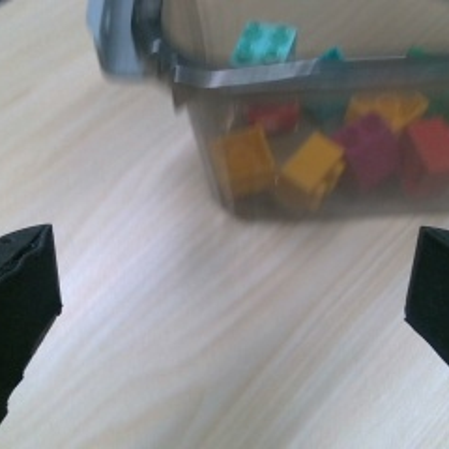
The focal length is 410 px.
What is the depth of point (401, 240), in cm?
22.7
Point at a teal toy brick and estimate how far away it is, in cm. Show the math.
Location: (266, 42)
Opposite edges: (236, 44), (294, 44)
Span in pixels = 294 - 236 = 58 px
Real span ≈ 3.7 cm
Distance from the camera = focal length * real span / span in pixels = 410 * 3.7 / 58 = 26.2 cm
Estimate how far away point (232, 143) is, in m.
0.160
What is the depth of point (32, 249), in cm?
8.4
